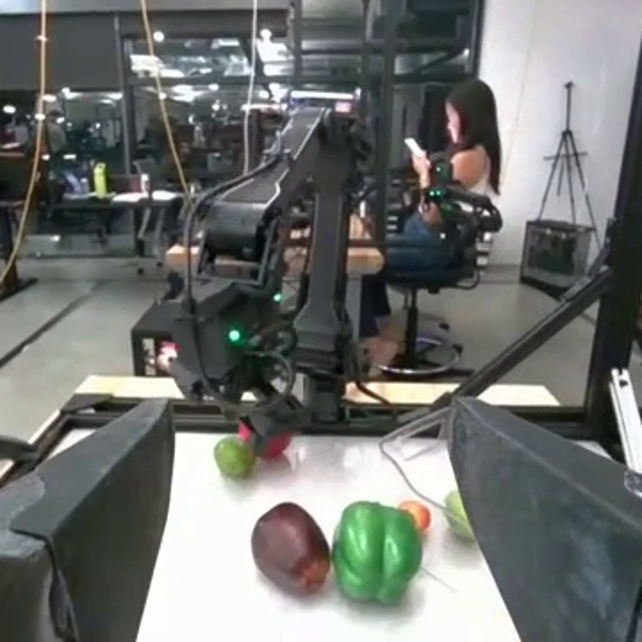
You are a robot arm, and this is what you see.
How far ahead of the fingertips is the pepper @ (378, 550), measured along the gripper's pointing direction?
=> 11.9 in
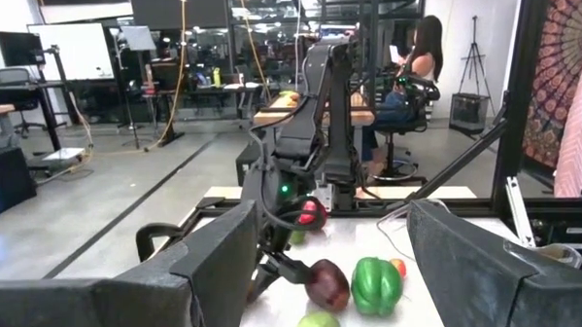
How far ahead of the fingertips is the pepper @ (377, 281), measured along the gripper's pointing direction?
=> 11.2 in
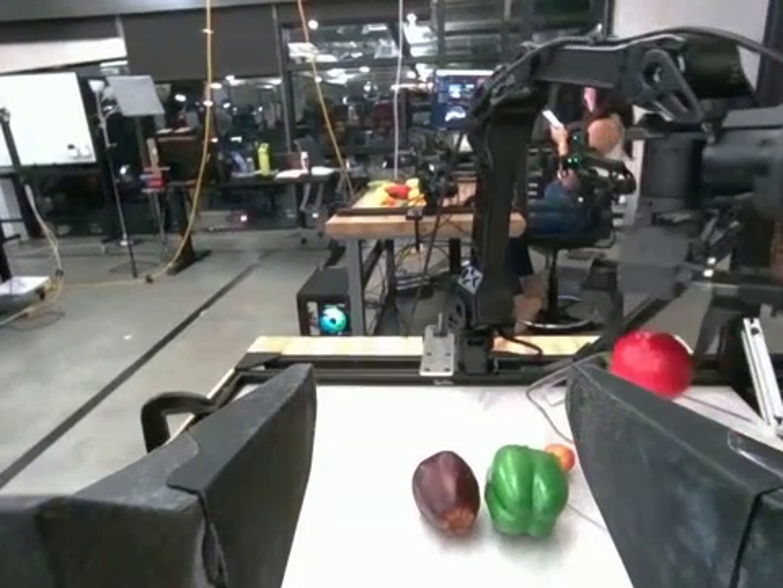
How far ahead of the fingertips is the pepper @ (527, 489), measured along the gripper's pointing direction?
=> 12.0 in
